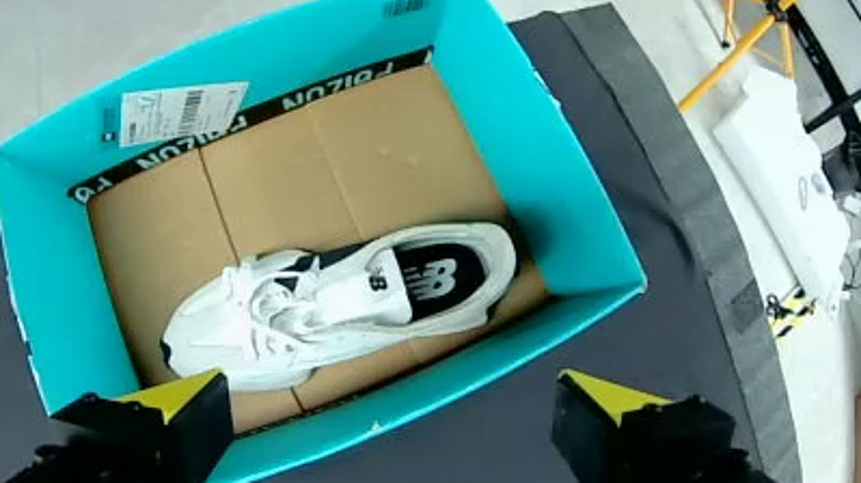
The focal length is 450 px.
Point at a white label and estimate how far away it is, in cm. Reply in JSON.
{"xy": [193, 108], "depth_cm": 34.9}
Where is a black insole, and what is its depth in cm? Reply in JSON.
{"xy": [441, 274], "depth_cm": 36.2}
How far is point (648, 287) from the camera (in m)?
0.43
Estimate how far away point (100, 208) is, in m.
0.39
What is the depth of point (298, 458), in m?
0.23
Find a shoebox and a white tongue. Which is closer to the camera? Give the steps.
Shoebox: pixel (331, 123), depth ≈ 43.6 cm
White tongue: pixel (365, 296), depth ≈ 30.3 cm
Comparison: 30.3 < 43.6
Closer: white tongue
